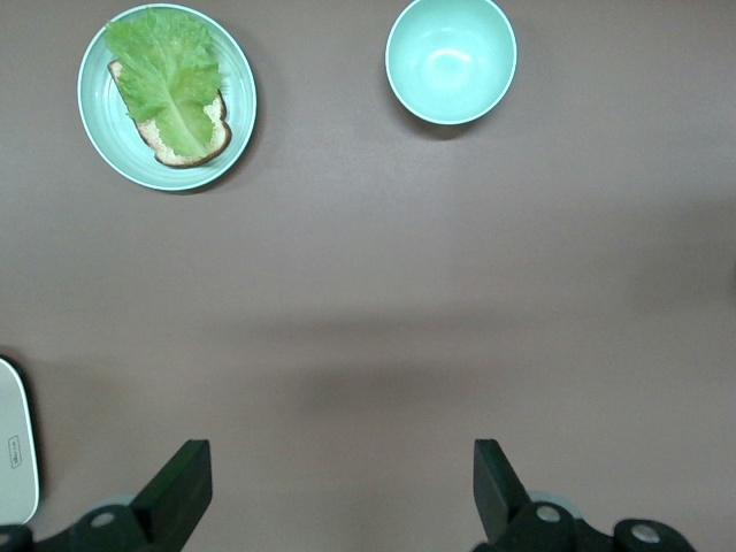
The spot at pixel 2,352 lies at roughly 564 millimeters from the camera.
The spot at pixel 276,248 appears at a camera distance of 542 millimeters.
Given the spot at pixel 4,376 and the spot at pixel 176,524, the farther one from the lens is the spot at pixel 4,376.
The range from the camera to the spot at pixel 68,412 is 574 millimeters.
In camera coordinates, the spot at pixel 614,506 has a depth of 584 millimeters.
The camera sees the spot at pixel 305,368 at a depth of 563 millimeters.
